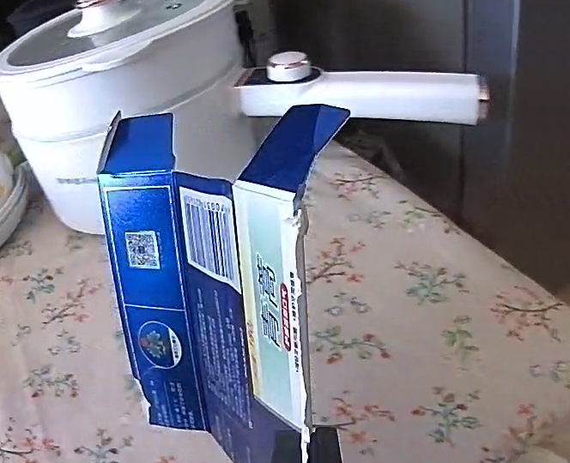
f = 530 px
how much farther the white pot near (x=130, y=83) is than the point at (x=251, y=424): 20.8 centimeters
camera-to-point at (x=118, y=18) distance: 41.2 centimeters
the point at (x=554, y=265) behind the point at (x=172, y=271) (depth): 44.3 centimeters
